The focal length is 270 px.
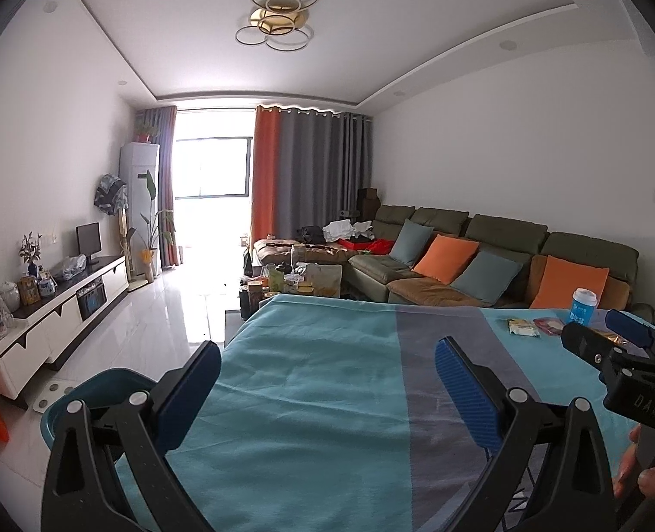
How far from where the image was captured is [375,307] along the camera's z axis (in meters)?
0.43

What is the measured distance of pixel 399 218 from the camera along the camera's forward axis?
2.63 metres

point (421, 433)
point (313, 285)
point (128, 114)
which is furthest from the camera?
point (128, 114)

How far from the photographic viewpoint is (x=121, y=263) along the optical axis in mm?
2048

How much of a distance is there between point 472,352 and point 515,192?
182.1 centimetres

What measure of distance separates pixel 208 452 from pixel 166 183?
3594mm

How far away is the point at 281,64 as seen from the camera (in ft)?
6.75

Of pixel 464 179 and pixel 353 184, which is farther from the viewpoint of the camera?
pixel 353 184

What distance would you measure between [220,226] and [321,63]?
100.71 inches

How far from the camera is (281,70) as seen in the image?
2.20 m

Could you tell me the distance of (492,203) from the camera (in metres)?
1.75

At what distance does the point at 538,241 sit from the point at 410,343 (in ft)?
5.02

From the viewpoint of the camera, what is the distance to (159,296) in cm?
221.3

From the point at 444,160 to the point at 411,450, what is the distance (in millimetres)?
2613

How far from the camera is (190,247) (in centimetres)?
349.9

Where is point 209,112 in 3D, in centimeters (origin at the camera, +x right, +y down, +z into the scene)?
(-164.2, -214.0, 297.0)

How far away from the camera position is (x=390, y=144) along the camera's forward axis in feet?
10.35

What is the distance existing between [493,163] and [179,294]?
3.04 metres

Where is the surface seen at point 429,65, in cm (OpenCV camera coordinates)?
(93.4, -183.5, 177.2)

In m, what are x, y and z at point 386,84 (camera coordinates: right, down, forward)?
(0.668, -2.076, 2.460)

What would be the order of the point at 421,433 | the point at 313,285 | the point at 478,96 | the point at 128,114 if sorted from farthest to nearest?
the point at 128,114, the point at 478,96, the point at 313,285, the point at 421,433

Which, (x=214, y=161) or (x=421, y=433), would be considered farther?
(x=214, y=161)
